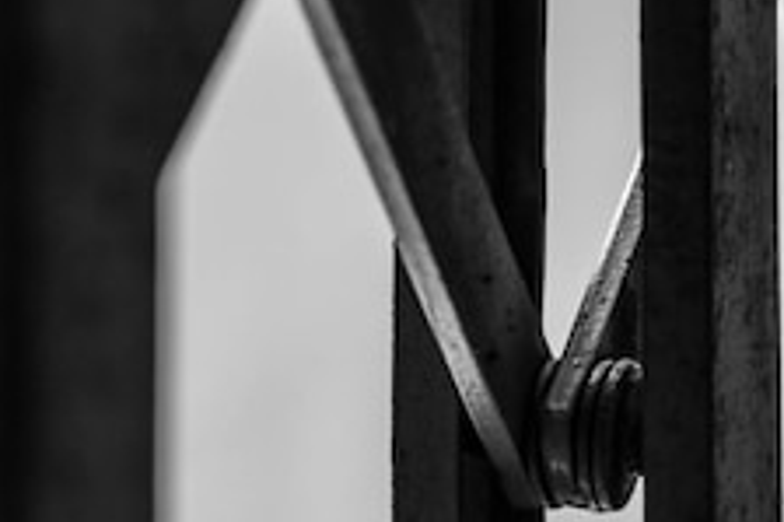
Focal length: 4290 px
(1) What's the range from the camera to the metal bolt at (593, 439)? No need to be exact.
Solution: 0.64 meters
